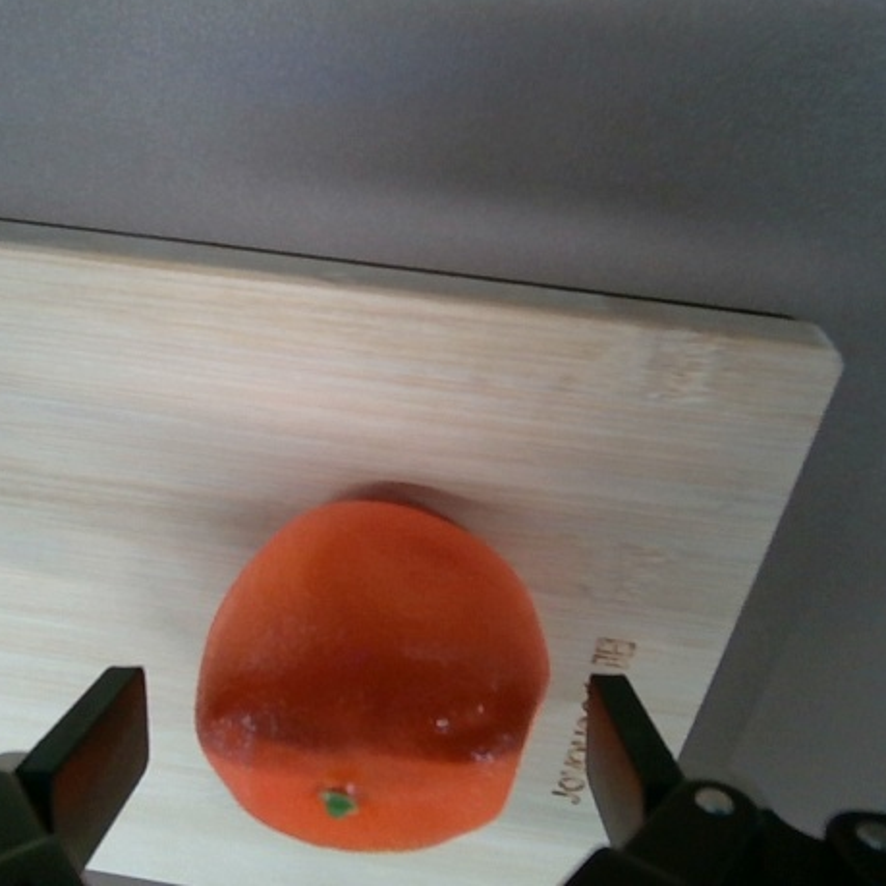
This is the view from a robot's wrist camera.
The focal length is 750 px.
How far should the jaws open to grab the orange?
That'd be about 2.6 inches.
which is deeper the orange or the wooden cutting board
the wooden cutting board
